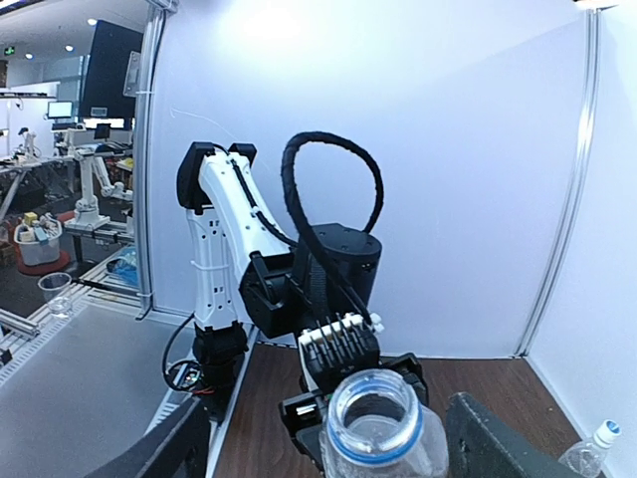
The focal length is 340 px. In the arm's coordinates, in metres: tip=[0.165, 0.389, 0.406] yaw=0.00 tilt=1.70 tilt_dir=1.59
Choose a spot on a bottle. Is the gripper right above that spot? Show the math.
Bottle: pixel (578, 460)
Spot straight below the gripper: (324, 437)
Error right in the image ≈ 0.353 m
Error up in the image ≈ 0.114 m, after correcting for the viewing angle (in raw pixels, the point is below the landing spot)
Image right, in the arm's axes = (cos(yaw), sin(yaw)) = (cos(0.00), sin(0.00)) = (1.000, 0.000)
Image up, in the arm's axes = (-sin(yaw), cos(yaw)) = (0.000, 1.000)
Move = error right × image right + error up × image up = 0.353 × (1.000, 0.000) + 0.114 × (0.000, 1.000) = (0.353, 0.114) m
Target = tip + move = (0.165, 0.389) + (0.353, 0.114) = (0.518, 0.503) m
Length of the move = √(0.353² + 0.114²) = 0.371 m
Lined up (within 0.02 m)? 0.371 ≥ 0.02, so no
